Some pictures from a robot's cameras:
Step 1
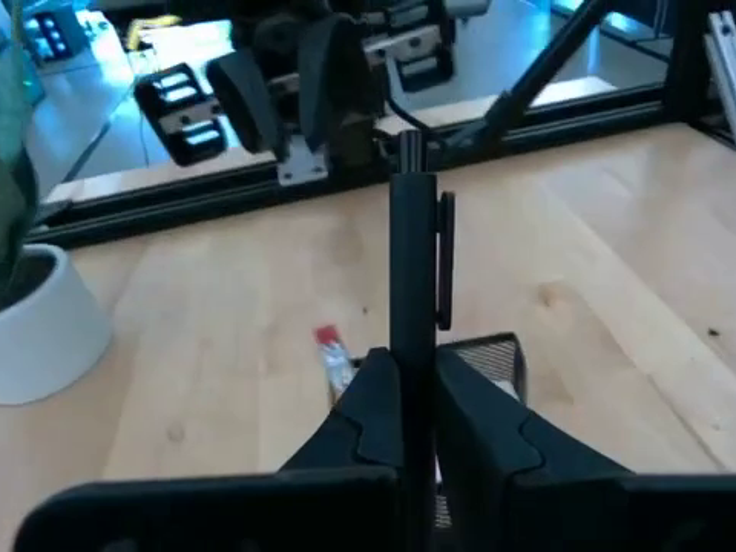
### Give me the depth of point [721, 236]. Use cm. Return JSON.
{"value_cm": 37}

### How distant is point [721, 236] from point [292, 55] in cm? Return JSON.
{"value_cm": 34}

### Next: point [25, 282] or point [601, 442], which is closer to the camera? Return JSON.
{"value": "point [601, 442]"}

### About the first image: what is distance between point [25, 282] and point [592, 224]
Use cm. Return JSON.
{"value_cm": 43}

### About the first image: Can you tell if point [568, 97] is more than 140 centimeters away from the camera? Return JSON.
{"value": false}

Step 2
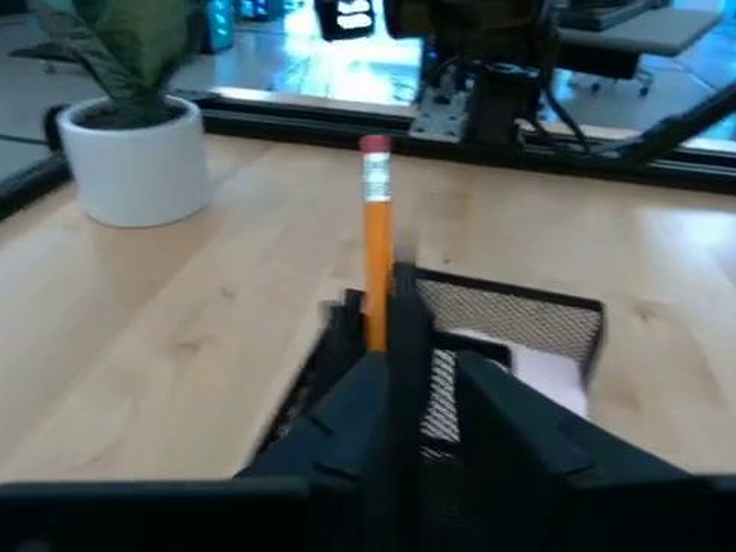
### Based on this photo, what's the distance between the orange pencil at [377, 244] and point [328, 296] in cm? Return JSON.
{"value_cm": 18}

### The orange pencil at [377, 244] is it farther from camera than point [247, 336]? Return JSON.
{"value": false}

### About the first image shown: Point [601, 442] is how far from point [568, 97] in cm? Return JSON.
{"value_cm": 48}

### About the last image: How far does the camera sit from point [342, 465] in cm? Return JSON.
{"value_cm": 6}

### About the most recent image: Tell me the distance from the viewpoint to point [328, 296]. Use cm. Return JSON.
{"value_cm": 31}

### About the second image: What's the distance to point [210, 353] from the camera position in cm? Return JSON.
{"value_cm": 27}

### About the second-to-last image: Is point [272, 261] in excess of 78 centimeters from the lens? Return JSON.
{"value": false}

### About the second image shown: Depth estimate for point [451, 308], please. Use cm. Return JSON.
{"value_cm": 25}

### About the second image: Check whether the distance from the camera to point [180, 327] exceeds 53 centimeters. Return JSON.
{"value": false}

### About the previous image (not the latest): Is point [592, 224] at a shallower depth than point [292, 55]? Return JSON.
{"value": false}

